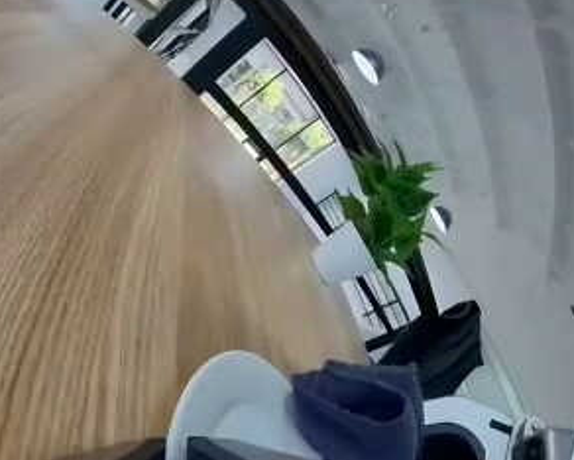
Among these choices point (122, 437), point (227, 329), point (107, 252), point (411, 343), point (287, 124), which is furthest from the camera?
point (287, 124)

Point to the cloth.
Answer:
[358, 415]

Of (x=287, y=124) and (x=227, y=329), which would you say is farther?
(x=287, y=124)

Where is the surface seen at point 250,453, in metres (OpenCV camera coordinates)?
(-0.007, 0.071, 0.080)

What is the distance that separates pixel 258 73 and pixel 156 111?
565.1 cm

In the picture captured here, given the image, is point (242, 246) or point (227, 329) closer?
point (227, 329)

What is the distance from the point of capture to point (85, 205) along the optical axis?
4.81 inches

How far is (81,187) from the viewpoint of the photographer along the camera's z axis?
127 millimetres

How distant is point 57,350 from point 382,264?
1.795 feet

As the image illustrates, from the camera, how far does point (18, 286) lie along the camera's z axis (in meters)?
0.07

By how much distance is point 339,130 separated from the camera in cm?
77.8

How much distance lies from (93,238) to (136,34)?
0.67 m

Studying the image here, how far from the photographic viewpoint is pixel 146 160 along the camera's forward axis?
0.21m

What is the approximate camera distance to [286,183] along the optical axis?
0.88 metres

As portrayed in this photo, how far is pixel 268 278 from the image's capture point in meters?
0.30

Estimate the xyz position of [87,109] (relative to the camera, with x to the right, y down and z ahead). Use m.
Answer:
(-0.130, -0.093, 0.176)

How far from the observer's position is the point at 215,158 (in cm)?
37.9

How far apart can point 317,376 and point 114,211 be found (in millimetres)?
150
